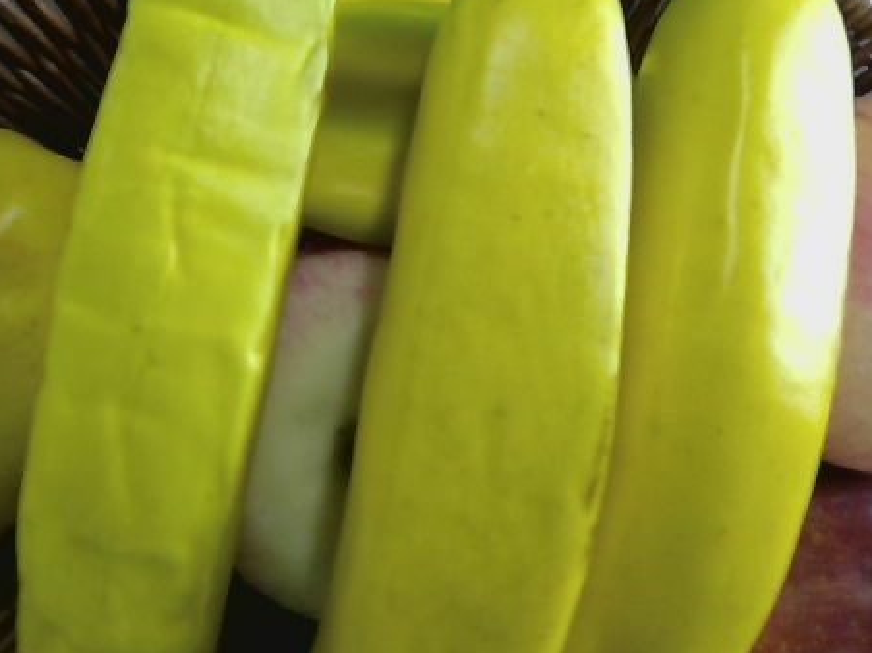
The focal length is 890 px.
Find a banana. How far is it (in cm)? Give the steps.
Position in the image: (492, 379)
Edges: (382, 308), (617, 359)
Apparent span = sqrt((617 - 382)**2 + (359 - 308)**2) = 240 px
True span ~ 3.5 cm
Distance = focal length * true span / apparent span = 890 * 3.5 / 240 = 13.0 cm
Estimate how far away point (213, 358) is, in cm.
13.0
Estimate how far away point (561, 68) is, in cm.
13.0
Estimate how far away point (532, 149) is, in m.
0.128
